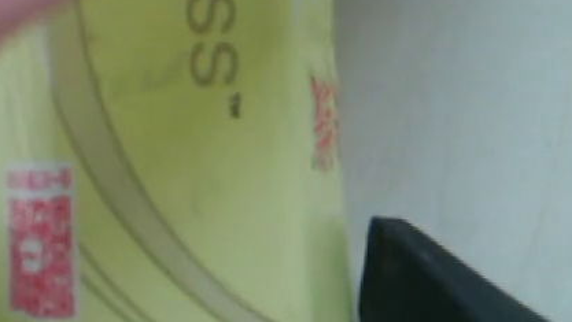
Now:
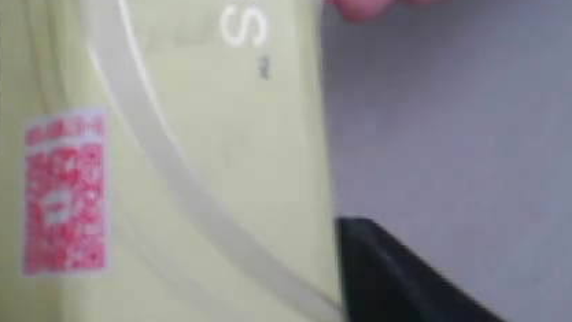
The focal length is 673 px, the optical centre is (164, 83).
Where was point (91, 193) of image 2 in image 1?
moved
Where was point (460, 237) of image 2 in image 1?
out of view
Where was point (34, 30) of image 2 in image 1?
moved
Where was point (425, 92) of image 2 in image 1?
[557, 133]
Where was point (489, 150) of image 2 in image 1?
out of view
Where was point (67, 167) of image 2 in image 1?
moved
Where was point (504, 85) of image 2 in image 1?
out of view
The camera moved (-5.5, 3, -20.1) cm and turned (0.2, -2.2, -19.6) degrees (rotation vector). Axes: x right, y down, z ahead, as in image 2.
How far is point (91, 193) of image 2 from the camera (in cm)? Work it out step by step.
Match in image 1: it moved, so can't triangulate
Estimated depth ≈ 7.6 cm
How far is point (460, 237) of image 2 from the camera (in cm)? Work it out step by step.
Match in image 1: out of view, so can't triangulate
Estimated depth ≈ 31.4 cm
